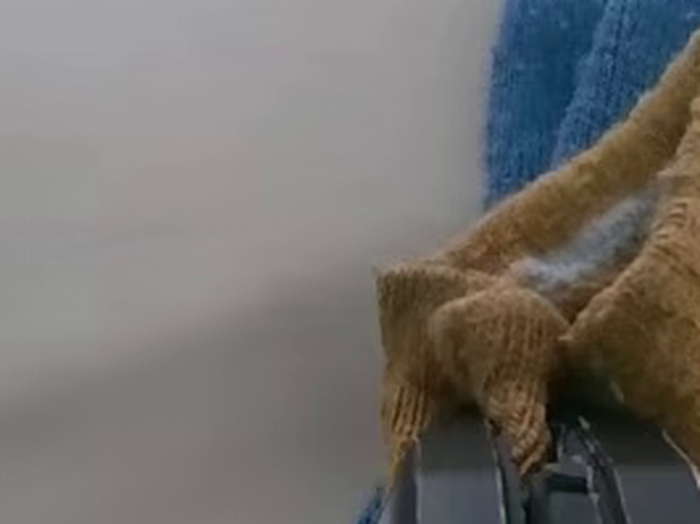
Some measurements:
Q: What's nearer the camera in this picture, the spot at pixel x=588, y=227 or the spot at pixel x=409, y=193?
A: spot at pixel x=588, y=227
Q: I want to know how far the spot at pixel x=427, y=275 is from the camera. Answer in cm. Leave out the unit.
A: 9.9
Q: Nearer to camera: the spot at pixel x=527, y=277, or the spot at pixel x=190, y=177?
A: spot at pixel x=527, y=277
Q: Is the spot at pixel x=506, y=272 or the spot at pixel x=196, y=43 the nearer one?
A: spot at pixel x=506, y=272
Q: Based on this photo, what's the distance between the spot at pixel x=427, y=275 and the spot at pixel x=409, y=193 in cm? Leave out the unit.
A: 3.6
